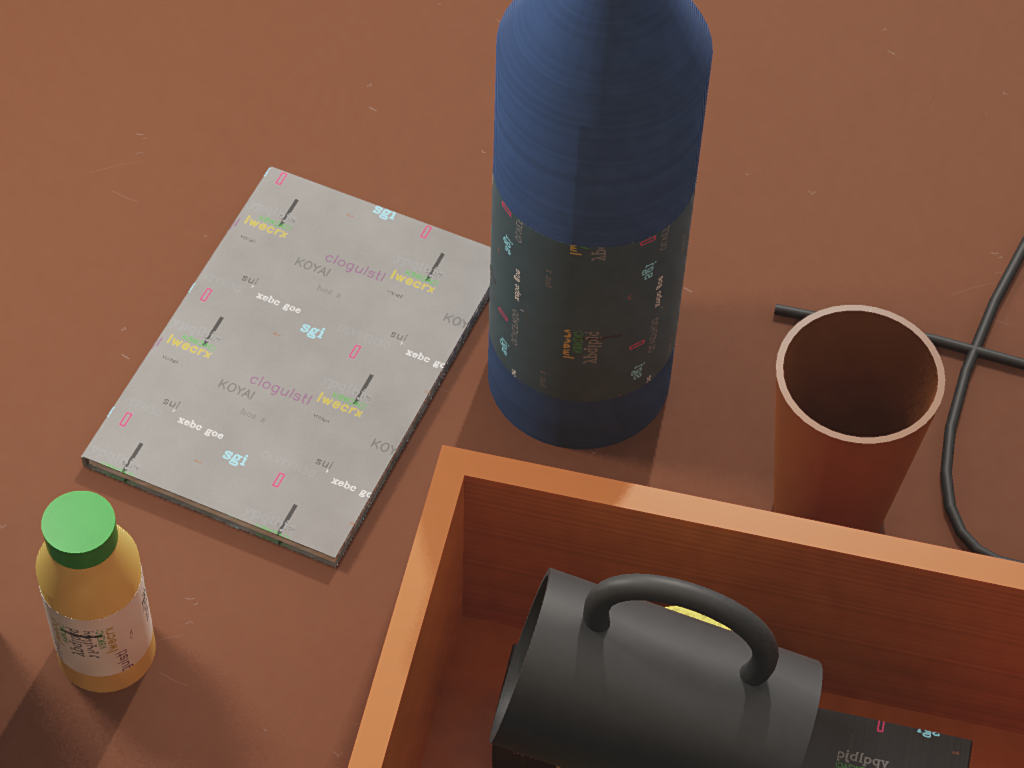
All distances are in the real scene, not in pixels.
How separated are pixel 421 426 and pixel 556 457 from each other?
2.59 inches

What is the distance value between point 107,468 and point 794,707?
1.242ft

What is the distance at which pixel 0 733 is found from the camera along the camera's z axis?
3.636ft

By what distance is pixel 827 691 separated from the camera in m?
1.12

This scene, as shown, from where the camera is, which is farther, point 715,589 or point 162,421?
point 162,421

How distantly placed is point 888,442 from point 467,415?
0.23 m

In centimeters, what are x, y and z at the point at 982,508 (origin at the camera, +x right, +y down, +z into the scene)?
(21.9, 5.8, 118.6)

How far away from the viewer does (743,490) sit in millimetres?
1188

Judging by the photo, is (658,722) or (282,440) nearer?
(658,722)

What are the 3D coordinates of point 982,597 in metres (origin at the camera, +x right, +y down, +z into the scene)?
(0.191, 0.087, 1.034)

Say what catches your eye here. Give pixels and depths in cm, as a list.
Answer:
- cup (856,396): 115.4 cm
- bottle (94,594): 105.6 cm

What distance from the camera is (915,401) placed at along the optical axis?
1123 millimetres

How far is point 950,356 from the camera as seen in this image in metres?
1.24

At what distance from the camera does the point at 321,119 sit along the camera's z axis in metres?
1.31

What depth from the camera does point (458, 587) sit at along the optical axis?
1.11 metres

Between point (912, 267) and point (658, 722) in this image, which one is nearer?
point (658, 722)

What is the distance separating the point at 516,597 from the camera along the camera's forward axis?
3.672 ft

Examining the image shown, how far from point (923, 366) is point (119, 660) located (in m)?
0.37
